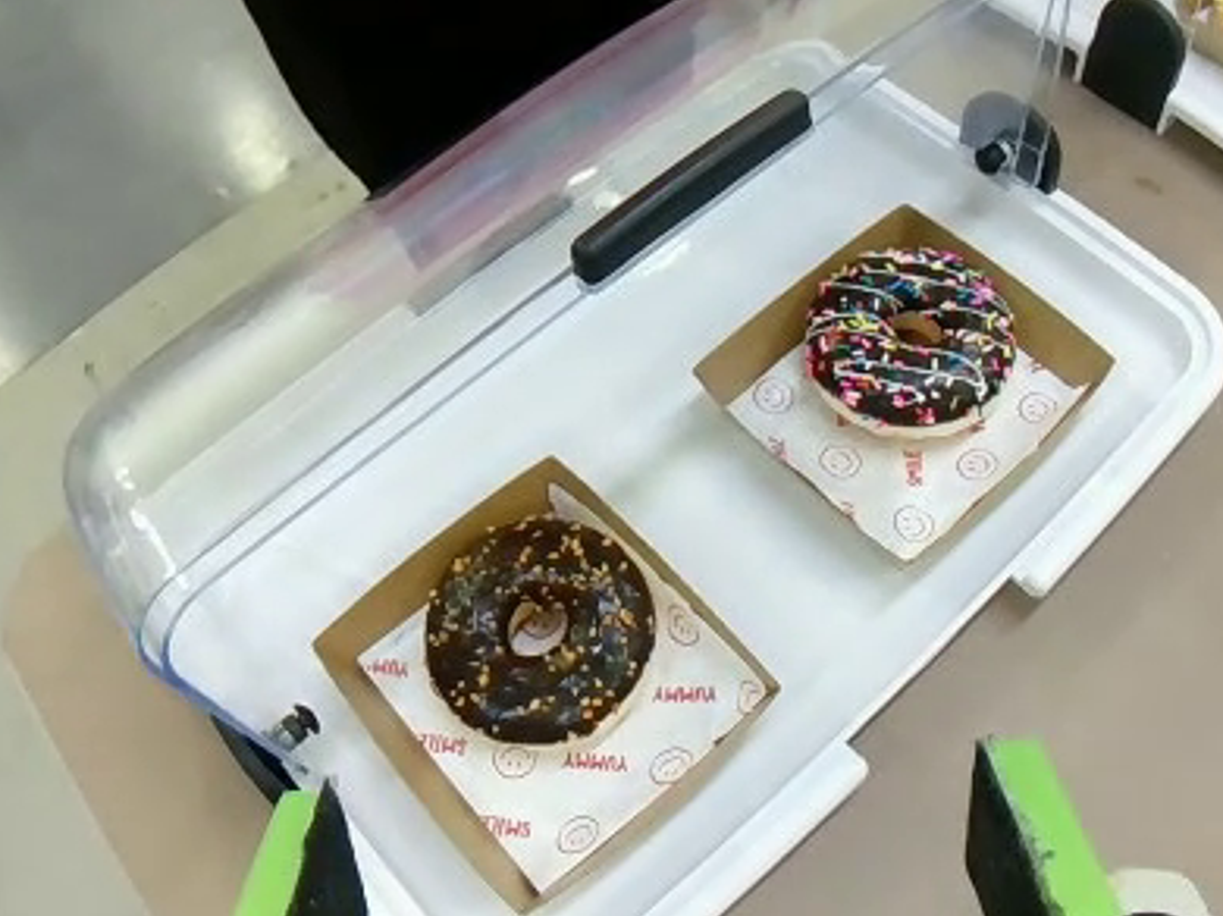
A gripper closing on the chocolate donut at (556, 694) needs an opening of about 0.09m.
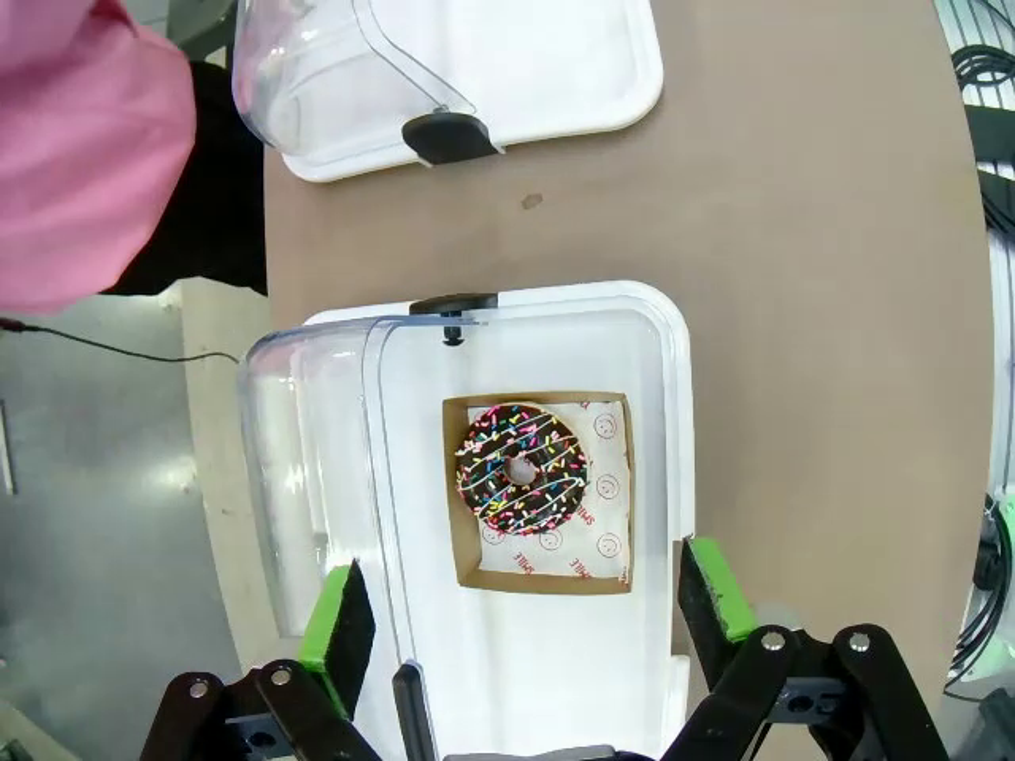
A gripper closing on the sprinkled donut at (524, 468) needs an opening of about 0.09m.
